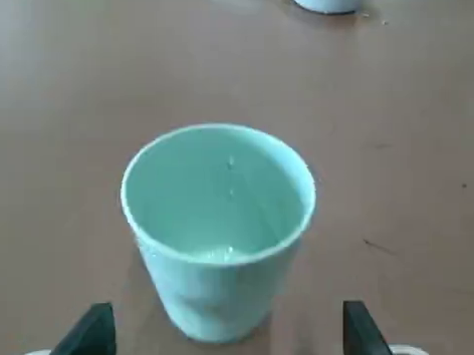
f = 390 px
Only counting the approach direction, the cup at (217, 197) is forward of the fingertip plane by 0.05m.
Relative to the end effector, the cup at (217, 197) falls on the left.
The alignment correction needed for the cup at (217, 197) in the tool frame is 0.01m left and 0.03m up.
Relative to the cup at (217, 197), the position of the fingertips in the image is lower.
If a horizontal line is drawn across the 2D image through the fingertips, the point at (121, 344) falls below it.
